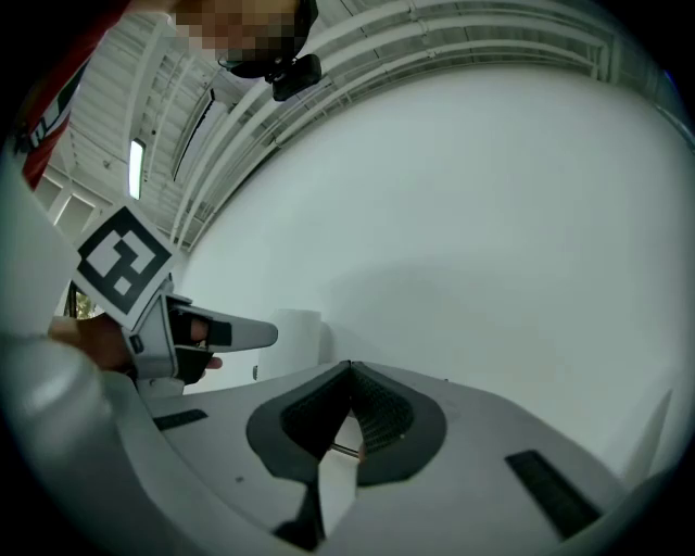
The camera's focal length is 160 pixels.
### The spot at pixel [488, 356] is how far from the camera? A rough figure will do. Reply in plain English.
Its depth is about 167mm.

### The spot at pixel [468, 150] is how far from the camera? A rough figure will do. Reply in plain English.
Its depth is about 274mm.

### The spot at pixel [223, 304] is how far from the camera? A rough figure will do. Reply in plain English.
Its depth is about 633mm.

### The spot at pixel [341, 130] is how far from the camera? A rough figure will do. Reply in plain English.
Its depth is about 654mm.

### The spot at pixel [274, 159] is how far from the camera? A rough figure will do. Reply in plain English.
Its depth is about 1063mm.

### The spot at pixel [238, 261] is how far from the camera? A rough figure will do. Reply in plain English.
Its depth is about 681mm.

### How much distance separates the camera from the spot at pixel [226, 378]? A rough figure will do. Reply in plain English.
It's about 462mm away.

